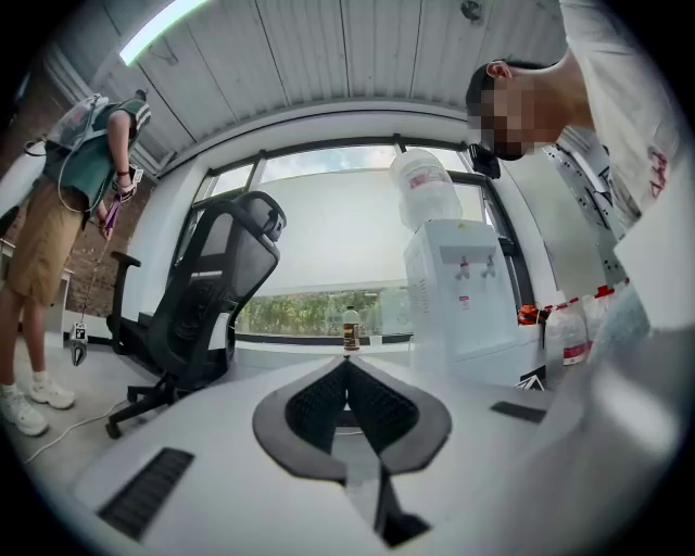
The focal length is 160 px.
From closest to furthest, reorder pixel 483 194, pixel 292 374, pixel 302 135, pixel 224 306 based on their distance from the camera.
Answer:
pixel 224 306 → pixel 292 374 → pixel 483 194 → pixel 302 135

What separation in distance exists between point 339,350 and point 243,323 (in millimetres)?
887

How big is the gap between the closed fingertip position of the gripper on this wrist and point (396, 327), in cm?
113.3

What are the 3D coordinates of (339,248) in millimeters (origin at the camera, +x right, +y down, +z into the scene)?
(-61, -236, 1303)

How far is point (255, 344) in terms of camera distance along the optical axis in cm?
98.4

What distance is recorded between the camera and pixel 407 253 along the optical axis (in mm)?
694

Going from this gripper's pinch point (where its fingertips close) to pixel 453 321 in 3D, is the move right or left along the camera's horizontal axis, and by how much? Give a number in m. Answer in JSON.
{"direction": "right", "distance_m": 0.308}

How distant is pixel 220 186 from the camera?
1704 millimetres

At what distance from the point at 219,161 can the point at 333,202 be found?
6.314 feet

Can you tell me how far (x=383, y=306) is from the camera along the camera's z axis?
3.872 feet

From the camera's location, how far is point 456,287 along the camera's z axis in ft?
1.531

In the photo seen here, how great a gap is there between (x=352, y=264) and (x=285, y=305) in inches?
24.34

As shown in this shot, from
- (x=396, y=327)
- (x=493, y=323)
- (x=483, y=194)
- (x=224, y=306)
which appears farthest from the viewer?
(x=483, y=194)

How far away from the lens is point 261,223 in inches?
24.15

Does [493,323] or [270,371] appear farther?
[270,371]

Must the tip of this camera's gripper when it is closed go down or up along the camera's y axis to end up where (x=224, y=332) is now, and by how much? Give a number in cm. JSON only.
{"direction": "down", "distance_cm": 18.2}

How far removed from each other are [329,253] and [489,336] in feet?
3.719

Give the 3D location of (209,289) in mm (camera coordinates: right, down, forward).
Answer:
(-525, 46, 516)

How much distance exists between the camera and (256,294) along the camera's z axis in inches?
49.61

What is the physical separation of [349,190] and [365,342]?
1.329 m

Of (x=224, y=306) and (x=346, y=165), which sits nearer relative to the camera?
(x=224, y=306)

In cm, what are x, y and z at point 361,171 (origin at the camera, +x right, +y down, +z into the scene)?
(14.6, -109.7, 151.2)

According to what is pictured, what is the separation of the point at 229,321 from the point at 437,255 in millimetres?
922

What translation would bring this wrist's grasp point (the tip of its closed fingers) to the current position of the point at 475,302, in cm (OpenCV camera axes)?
(40.6, 2.8, 33.8)

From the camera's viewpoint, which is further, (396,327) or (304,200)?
(304,200)

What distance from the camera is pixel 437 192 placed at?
0.587 meters

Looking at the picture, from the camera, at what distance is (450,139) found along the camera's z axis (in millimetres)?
1516
